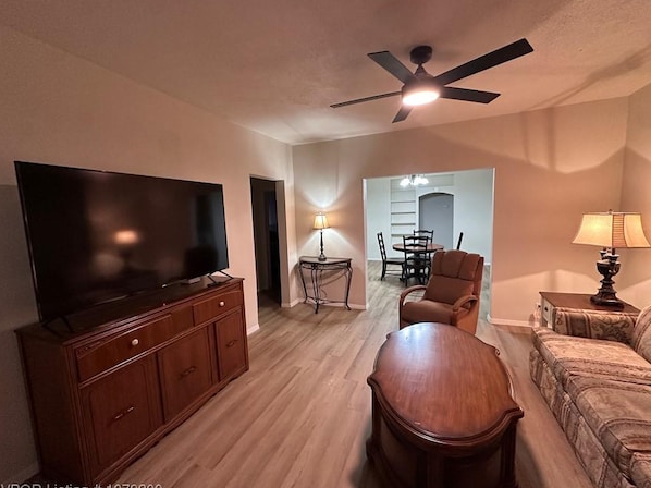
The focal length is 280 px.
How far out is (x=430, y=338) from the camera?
211 centimetres

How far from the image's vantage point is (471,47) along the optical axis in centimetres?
196

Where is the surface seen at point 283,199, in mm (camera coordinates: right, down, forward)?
(-662, -699, 4419)

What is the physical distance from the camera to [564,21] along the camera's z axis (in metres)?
1.73

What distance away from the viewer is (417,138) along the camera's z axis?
385cm

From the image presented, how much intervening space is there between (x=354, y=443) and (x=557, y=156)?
372cm

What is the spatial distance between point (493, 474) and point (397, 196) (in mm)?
7186

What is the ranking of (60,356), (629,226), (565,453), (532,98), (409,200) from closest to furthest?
(60,356), (565,453), (629,226), (532,98), (409,200)

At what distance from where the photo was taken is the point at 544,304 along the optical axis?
271cm

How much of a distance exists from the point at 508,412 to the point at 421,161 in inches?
126

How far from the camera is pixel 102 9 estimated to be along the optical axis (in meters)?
1.48

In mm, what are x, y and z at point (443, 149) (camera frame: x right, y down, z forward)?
(1556, -1245, 3731)

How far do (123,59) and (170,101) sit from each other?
2.05 feet

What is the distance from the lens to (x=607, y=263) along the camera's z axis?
2.51 m

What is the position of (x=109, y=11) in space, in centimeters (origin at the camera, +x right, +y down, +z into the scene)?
(-116, -125, 149)

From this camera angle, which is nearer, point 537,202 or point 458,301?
point 458,301

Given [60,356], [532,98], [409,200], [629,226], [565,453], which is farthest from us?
[409,200]

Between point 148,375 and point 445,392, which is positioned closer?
point 445,392

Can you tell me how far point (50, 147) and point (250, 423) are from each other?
2.32 meters

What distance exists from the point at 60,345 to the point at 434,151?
160 inches

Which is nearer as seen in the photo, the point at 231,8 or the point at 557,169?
the point at 231,8

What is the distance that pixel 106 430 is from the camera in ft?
5.25

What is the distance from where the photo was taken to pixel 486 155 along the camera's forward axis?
3.56 m
